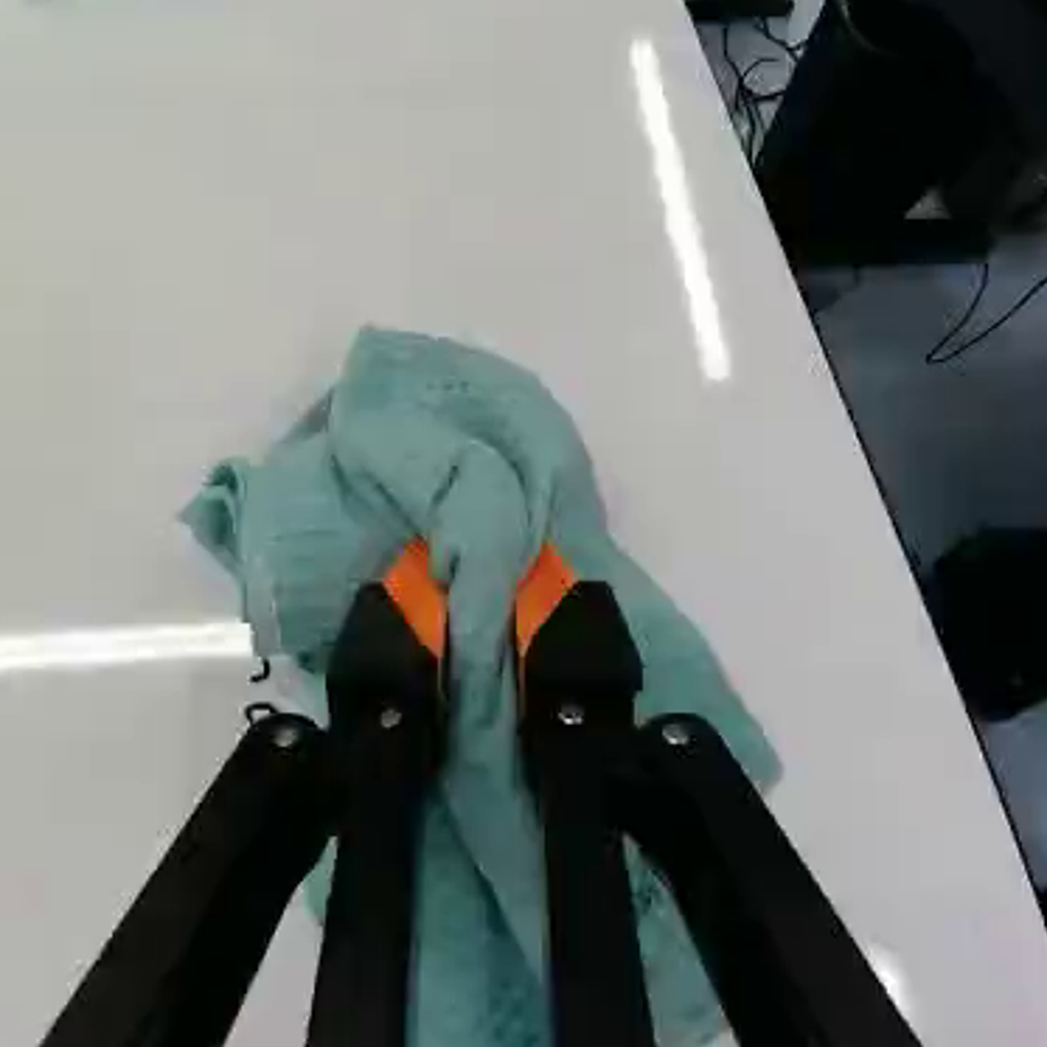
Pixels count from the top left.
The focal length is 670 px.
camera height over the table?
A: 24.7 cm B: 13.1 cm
A
